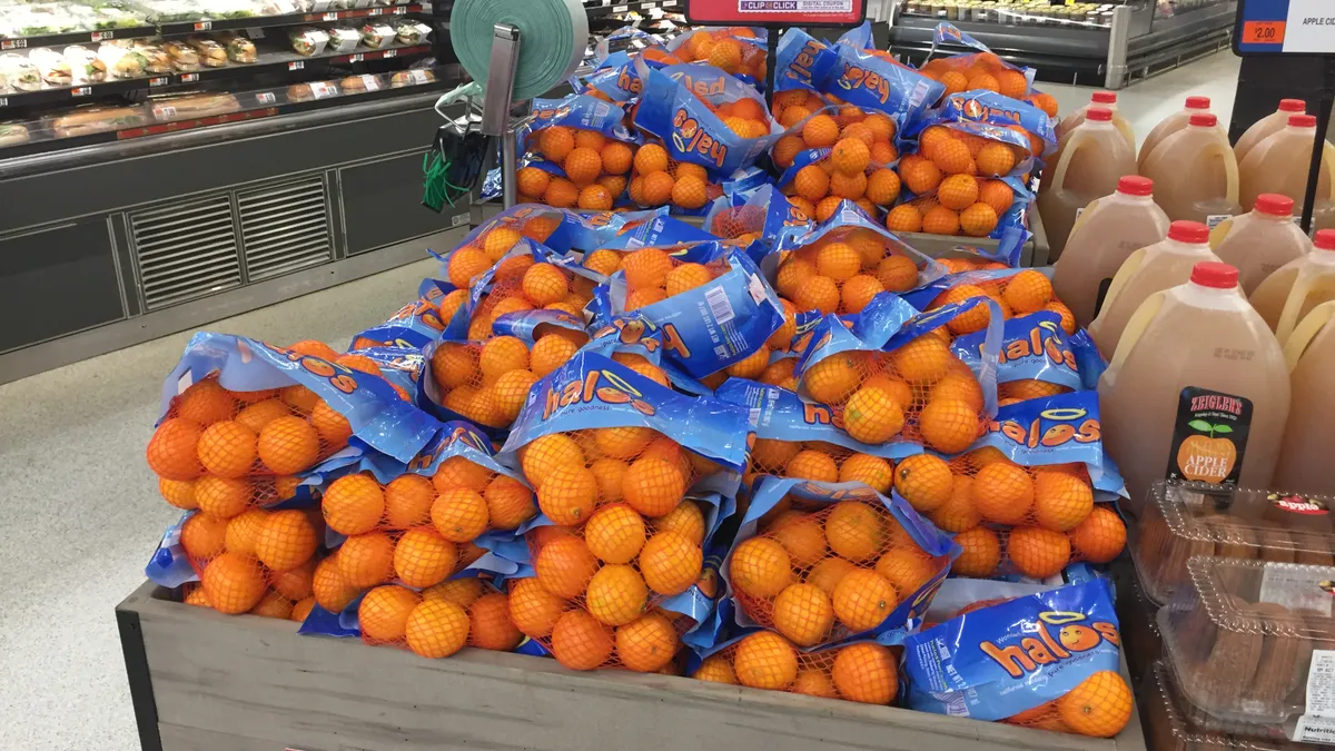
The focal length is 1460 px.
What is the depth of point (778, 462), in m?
1.571
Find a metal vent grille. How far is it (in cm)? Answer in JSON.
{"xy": [186, 250], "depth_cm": 397.9}
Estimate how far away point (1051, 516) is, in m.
1.500
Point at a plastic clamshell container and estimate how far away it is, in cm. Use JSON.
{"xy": [1189, 720], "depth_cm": 133.3}
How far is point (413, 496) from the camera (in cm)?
147.2
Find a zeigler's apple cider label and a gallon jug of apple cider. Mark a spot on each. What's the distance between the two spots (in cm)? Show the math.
Zeigler's apple cider label: at (1208, 436), depth ≈ 152.2 cm
Gallon jug of apple cider: at (1195, 386), depth ≈ 154.5 cm
Offset across the image ≈ 5.2 cm
Depth offset = 154.5 - 152.2 = 2.3 cm
Total distance = √(offset across the image² + depth offset²) = √(5.2² + 2.3²) = 5.7 cm
